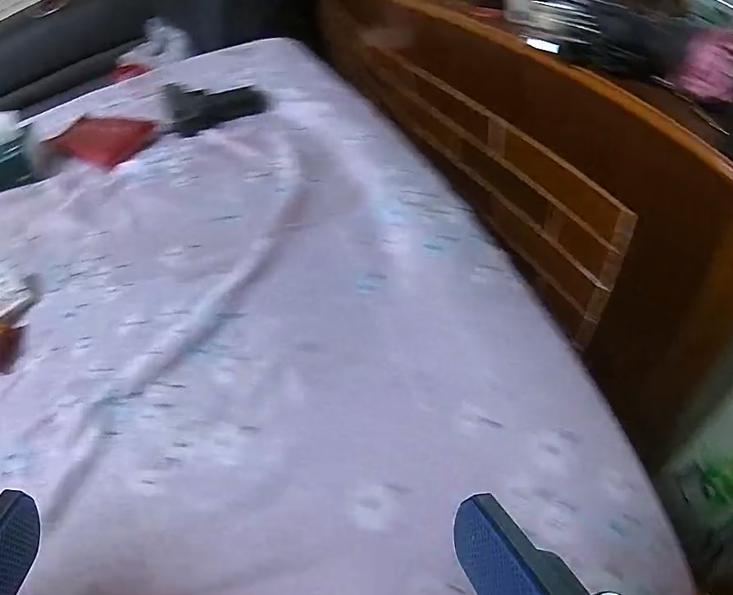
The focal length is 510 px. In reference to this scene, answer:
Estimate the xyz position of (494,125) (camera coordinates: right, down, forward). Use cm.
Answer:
(16.6, -21.1, 58.8)

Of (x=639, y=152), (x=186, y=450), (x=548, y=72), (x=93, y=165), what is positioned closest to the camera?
(x=186, y=450)

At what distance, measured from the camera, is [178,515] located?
0.237 metres

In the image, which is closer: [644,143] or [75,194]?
[644,143]

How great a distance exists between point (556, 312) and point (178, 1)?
130.7 centimetres

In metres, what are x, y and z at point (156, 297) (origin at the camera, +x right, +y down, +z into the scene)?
(-0.155, -0.002, 0.352)

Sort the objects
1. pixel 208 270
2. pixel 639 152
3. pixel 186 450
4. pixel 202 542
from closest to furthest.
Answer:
pixel 202 542 < pixel 186 450 < pixel 208 270 < pixel 639 152

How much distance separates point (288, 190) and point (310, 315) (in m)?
0.146

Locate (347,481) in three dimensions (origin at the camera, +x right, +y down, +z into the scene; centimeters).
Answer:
(-0.8, 9.5, 25.1)

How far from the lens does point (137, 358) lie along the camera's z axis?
0.311 metres

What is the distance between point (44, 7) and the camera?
3.772 ft

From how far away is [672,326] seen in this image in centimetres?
43.6

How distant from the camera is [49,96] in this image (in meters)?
1.236

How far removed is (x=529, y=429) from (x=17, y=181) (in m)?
0.581

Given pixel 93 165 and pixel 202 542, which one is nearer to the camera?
pixel 202 542

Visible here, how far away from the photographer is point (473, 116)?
619 millimetres

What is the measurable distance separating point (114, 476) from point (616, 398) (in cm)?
53.7

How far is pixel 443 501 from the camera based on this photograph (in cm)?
24.1

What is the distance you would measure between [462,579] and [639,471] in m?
0.125

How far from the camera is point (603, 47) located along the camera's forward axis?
0.389m

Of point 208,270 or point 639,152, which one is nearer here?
point 208,270

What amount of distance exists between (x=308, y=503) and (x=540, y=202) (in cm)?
46.3

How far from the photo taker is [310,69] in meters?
0.629
